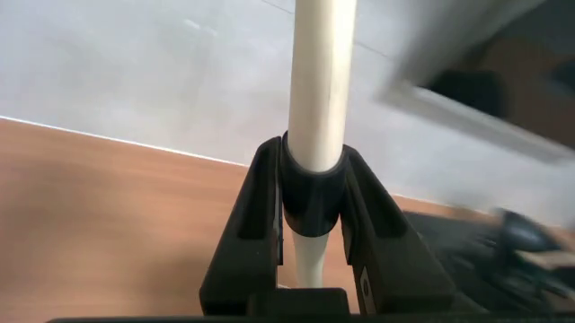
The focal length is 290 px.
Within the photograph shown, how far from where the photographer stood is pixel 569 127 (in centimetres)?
83.8

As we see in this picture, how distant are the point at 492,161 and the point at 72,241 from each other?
126.1 centimetres

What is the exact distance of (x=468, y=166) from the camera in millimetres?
1050

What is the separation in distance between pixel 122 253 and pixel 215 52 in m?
0.422

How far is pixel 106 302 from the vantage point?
438 mm

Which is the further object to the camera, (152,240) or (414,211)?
(414,211)

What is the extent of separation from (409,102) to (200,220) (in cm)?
61.3

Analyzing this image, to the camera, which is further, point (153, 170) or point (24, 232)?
point (153, 170)

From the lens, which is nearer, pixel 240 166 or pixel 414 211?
pixel 240 166

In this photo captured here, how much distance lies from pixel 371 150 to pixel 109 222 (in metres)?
0.698

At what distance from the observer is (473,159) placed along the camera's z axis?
3.368ft

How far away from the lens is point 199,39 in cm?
58.7

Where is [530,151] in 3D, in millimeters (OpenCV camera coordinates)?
(895, -52, 1051)

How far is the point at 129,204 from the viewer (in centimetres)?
57.8

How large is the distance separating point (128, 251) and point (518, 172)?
1363 millimetres

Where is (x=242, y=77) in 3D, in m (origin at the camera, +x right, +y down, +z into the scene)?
(-0.094, -0.196, 0.656)

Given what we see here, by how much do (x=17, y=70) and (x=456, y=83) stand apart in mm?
919

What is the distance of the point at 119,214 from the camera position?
1.811 feet

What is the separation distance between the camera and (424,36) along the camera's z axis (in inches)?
26.63

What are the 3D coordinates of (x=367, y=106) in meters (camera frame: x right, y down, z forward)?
(0.218, -0.156, 0.774)

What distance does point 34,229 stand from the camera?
46.9 centimetres

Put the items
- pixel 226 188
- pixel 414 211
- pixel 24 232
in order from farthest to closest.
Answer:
pixel 414 211 > pixel 226 188 > pixel 24 232

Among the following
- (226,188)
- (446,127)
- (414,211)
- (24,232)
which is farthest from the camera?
(414,211)
